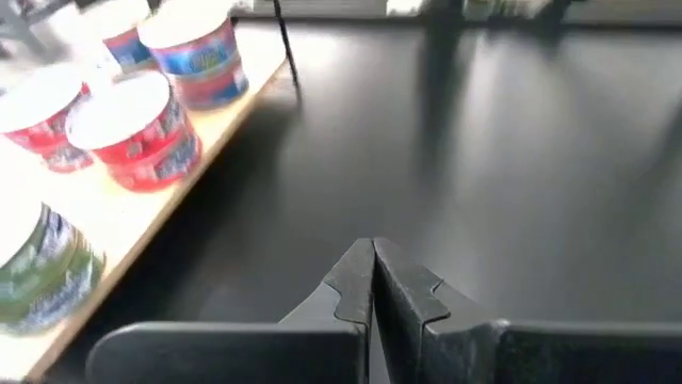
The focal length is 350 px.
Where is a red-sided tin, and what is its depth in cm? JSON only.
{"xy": [145, 176], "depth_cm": 29.0}
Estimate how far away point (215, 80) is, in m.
0.342
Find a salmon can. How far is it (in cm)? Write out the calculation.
Location: (124, 126)
Endpoints: (80, 148), (174, 99)
Size in the image = sqrt((174 - 80)**2 + (148 - 99)**2) = 106 px
Actual size ~ 7.8 cm
Distance from the camera = focal length * actual size / size in the image = 350 * 7.8 / 106 = 25.8 cm
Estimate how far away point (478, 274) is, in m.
0.257
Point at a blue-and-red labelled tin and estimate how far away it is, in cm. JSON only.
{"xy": [207, 92], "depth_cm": 34.8}
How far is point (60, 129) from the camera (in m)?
0.302
